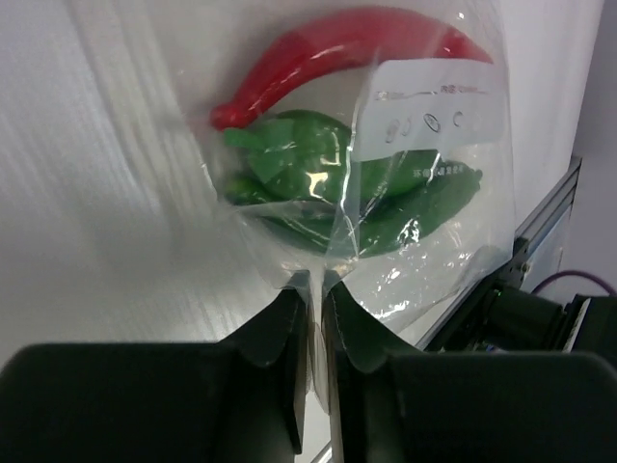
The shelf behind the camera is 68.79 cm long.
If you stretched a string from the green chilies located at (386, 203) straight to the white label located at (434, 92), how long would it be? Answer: 4.8 centimetres
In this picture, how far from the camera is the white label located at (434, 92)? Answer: 14.7 centimetres
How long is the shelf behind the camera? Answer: 68.79 cm
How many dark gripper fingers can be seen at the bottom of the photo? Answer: There are two dark gripper fingers.
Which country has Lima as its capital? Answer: Peru
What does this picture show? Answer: It shows a clear plastic bag with red and green pepper-shaped items inside, next to the dark fingers of a gripper.
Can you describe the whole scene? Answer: A clear plastic bag holding a red pepper-shaped item and green ones lies on a white surface, with a pale label on the bag. Dark gripper fingers come in from the bottom and meet at the edge of the bag. A metal rail and some black equipment are visible on the right.
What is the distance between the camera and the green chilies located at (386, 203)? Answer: 16.3 centimetres
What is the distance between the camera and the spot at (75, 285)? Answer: 11.0 centimetres
